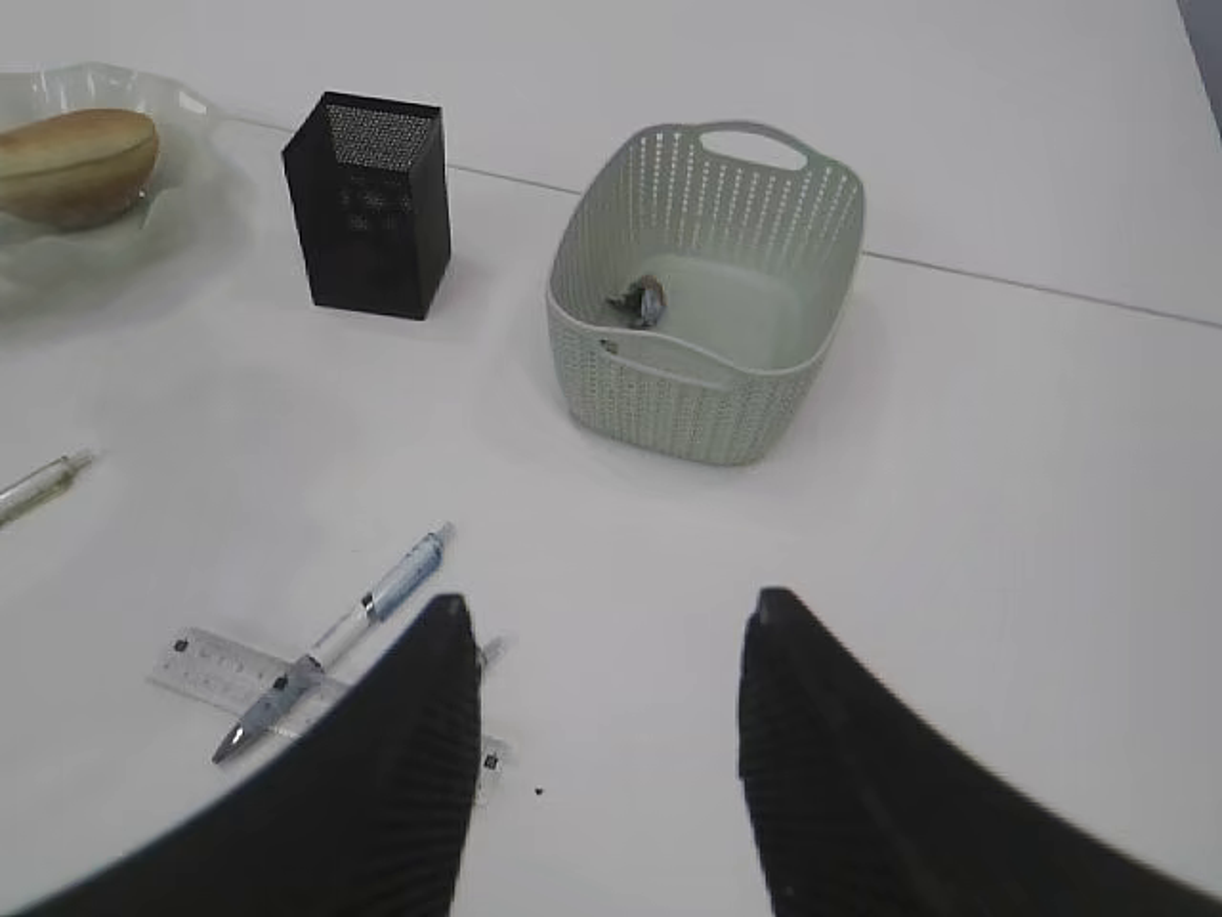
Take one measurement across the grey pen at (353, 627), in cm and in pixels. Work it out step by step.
Physical size ≈ 15.0 cm
Edges: (213, 762), (454, 530)
Size in the image = √((454 - 213)² + (762 - 530)²) = 335 px
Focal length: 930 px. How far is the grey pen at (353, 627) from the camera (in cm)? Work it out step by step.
Depth = focal length · physical size / size in the image = 930 · 15.0 / 335 = 41.6 cm
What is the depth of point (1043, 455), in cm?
54.8
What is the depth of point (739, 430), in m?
0.49
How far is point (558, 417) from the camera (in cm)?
54.4
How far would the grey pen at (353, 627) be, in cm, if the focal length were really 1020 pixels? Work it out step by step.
Depth = focal length · physical size / size in the image = 1020 · 15.0 / 335 = 45.7 cm
